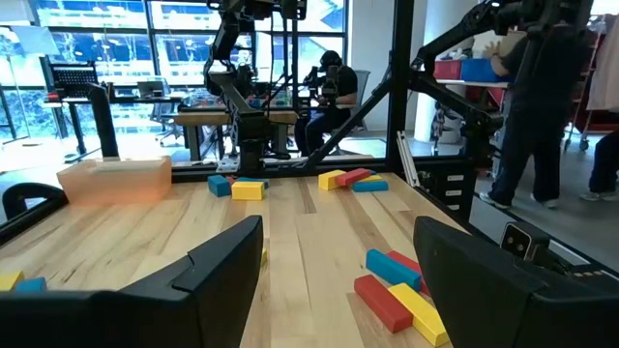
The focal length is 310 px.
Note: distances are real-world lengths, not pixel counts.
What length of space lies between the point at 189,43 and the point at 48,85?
5.224 ft

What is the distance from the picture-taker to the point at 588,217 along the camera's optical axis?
2174 mm

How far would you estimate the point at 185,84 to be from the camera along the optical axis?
12.324ft

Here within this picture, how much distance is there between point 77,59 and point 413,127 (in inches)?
162.80

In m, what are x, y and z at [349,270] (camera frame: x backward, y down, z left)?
(-0.403, 0.119, -0.048)

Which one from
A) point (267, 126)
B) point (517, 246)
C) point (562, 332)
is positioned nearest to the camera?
point (562, 332)

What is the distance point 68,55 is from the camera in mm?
3482

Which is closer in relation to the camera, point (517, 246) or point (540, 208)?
point (517, 246)

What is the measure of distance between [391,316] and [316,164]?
0.517 meters

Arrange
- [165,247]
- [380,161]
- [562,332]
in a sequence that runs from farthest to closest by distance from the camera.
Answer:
[380,161], [165,247], [562,332]

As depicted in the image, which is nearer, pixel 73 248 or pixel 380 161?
pixel 73 248

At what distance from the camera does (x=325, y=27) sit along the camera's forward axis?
386.6 centimetres

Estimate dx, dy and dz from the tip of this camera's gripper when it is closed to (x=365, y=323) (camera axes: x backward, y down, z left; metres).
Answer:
(-0.207, 0.129, -0.044)

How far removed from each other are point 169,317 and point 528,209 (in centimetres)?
280.7

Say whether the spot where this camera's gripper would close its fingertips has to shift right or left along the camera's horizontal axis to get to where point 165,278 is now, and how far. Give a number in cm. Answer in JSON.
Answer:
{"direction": "left", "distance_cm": 3.9}

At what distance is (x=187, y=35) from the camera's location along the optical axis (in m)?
3.625

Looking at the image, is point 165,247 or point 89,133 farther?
point 89,133

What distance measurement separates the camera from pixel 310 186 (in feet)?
2.294

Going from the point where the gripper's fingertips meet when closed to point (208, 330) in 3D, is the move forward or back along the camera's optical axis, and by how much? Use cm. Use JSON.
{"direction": "back", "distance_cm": 4.6}

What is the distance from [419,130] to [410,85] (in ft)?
11.228

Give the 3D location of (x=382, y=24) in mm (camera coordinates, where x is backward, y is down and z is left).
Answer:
(-3982, -1953, -899)

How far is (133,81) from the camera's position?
3664 millimetres

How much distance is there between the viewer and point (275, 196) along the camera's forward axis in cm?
64.0

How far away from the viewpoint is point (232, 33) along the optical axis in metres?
0.738

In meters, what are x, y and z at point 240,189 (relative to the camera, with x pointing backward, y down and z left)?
(-0.632, 0.025, 0.144)

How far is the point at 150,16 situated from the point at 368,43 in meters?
2.605

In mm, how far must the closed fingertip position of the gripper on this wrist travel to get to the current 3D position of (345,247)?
356
